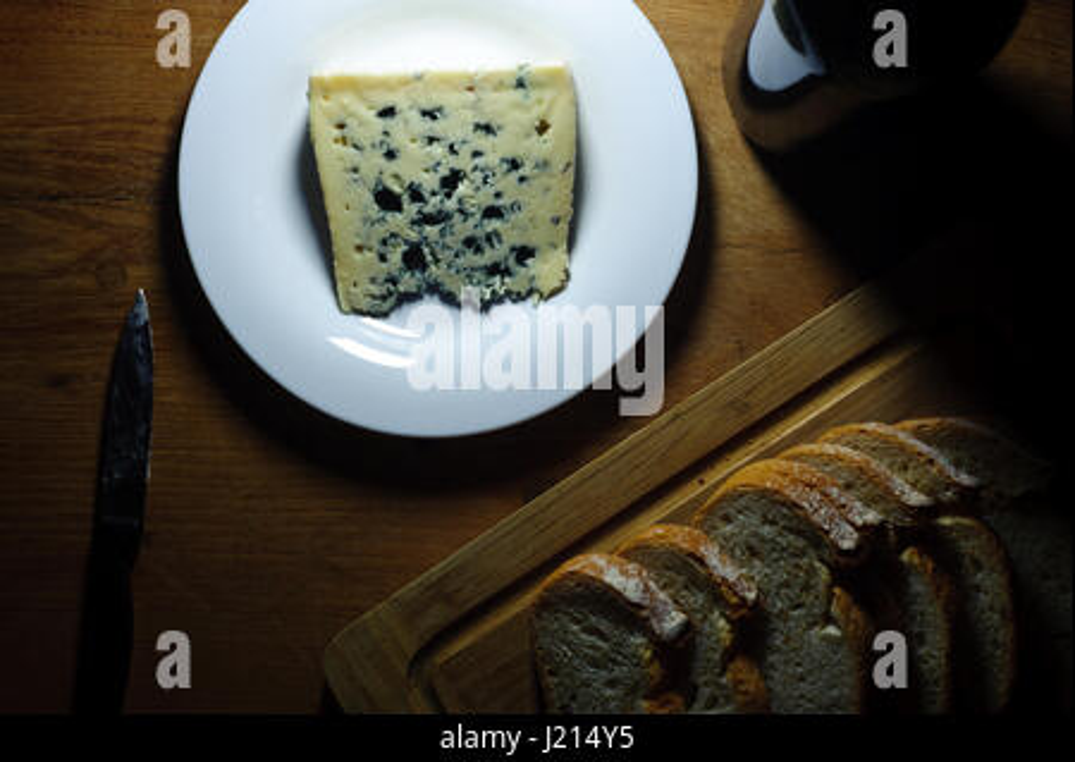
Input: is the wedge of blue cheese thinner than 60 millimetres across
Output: no
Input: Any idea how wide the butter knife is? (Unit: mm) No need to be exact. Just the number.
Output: 20
